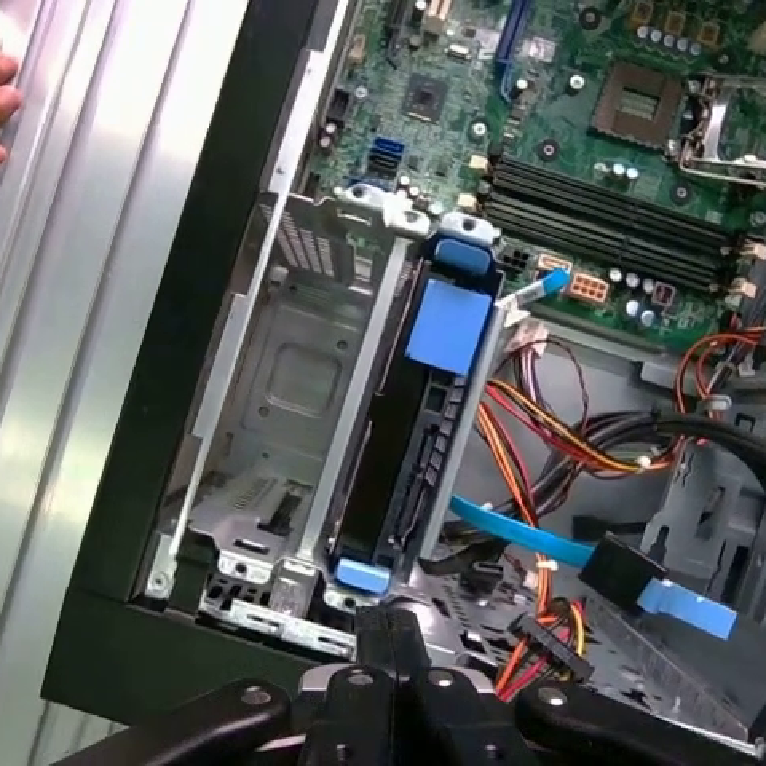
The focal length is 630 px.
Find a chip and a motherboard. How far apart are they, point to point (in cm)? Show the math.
Chip: at (639, 104), depth ≈ 33.6 cm
Motherboard: at (538, 115), depth ≈ 33.7 cm
Gap across the image ≈ 5.4 cm
Depth gap = 33.7 - 33.6 = 0.1 cm
Total distance = √(gap across the image² + depth gap²) = √(5.4² + 0.1²) = 5.4 cm
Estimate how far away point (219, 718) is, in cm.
9.7
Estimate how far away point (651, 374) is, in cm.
34.3
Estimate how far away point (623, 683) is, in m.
0.233
